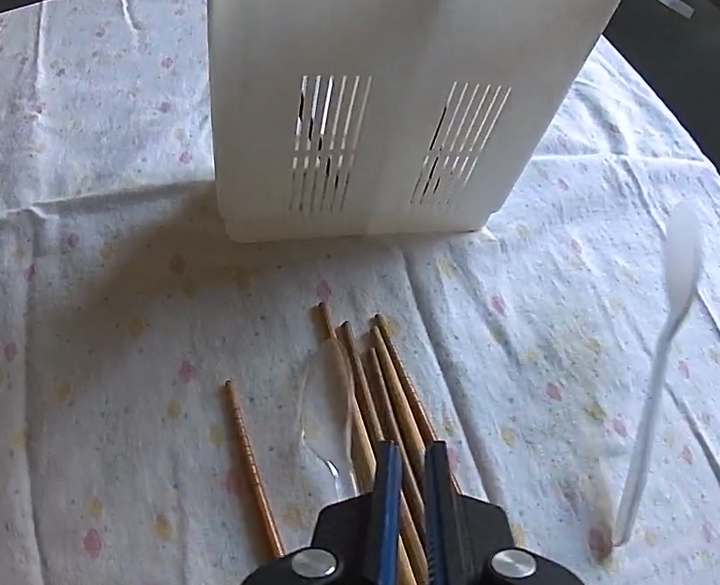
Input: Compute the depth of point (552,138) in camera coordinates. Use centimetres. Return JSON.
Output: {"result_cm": 32.7}
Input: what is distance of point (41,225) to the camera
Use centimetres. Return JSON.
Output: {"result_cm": 23.5}
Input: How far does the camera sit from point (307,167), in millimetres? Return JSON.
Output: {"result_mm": 210}
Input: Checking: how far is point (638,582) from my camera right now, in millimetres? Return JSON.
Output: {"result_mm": 187}
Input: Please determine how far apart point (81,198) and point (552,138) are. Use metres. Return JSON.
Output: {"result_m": 0.283}
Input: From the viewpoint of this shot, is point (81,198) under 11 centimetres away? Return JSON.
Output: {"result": false}
